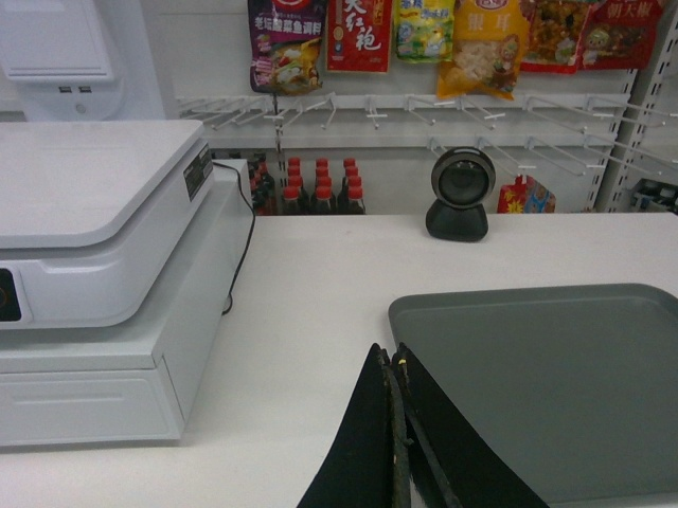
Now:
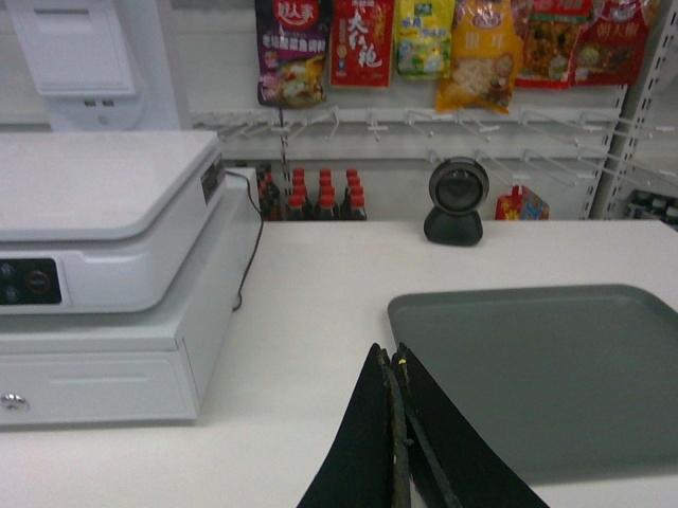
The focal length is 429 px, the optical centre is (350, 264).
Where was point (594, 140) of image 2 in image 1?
[602, 127]
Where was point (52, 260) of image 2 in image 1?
[8, 272]
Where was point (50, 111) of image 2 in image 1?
[23, 98]
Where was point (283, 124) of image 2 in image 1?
[277, 111]
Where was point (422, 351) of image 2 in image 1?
[425, 359]
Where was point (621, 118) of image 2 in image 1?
[629, 103]
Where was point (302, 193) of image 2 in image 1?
[298, 183]
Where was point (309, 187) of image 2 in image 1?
[305, 178]
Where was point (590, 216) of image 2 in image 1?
[595, 206]
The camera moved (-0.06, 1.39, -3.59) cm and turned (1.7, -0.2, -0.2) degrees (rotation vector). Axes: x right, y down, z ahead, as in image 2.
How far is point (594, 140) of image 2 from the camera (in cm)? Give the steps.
Same point in image 1: (602, 127)
Lens distortion: small
Without the rotation = (602, 127) rotated by (-1.7, 0.2, 0.2) degrees = (602, 142)
Parallax in x = 602 - 594 = 8 px, too small to triangulate
Depth by eye ≈ 115.0 cm
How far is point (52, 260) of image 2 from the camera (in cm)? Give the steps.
Same point in image 1: (8, 272)
Lens distortion: small
Without the rotation = (8, 272) rotated by (-1.7, 0.2, 0.2) degrees = (10, 284)
Parallax in x = 10 - 52 = -42 px
Pixels from centre = 10 - 350 = -340 px
Depth = (focal length × move right - pixels from centre × move ahead) / parallax = (429 × (-0.06) - (-340) × (-3.59)) / (-42) = (-25.74 - 1220.6) / (-42) = -1246.34 / (-42) = 29.7 cm
